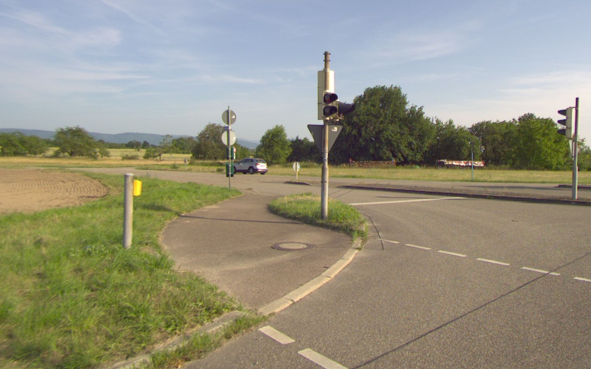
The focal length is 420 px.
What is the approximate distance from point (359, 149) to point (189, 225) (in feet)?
228

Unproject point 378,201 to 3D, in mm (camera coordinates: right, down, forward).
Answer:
(2973, 595, 14775)

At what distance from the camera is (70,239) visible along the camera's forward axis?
6.39 metres

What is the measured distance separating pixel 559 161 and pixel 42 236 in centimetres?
7486

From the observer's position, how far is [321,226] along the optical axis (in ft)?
30.2

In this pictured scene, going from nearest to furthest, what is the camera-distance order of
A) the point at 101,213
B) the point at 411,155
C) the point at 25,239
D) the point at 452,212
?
the point at 25,239, the point at 101,213, the point at 452,212, the point at 411,155

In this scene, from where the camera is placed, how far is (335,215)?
944 centimetres

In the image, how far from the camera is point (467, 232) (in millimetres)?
8491

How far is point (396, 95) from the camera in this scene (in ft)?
254

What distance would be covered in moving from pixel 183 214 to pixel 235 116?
7.32 metres

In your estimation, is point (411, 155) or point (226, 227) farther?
point (411, 155)

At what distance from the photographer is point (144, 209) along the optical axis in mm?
10355

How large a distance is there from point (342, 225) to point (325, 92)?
2.80 meters

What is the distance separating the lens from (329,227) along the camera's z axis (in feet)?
29.7

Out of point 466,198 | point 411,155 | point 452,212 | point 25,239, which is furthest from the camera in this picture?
point 411,155

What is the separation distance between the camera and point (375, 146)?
243ft

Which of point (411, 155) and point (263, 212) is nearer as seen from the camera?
point (263, 212)

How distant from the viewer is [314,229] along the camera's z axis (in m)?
8.87

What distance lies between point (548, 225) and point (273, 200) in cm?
761

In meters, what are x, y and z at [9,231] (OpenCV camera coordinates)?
(-4.52, 0.70, 7.05)

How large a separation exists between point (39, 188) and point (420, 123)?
2574 inches

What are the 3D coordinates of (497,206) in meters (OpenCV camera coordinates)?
(6.61, 0.68, 13.37)

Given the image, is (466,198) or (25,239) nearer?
(25,239)
